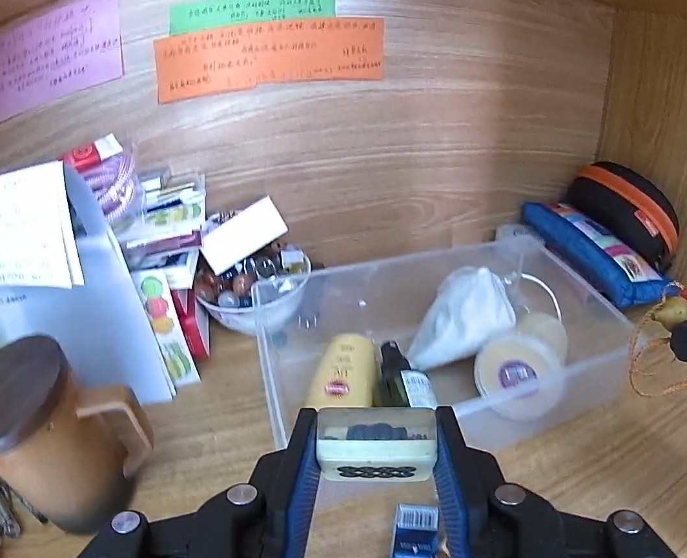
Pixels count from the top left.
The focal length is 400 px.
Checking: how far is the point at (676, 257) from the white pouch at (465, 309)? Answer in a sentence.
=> I'd say 0.324 m.
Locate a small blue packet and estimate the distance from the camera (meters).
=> (414, 540), 0.190 m
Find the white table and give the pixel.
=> No white table in view, so I can't say.
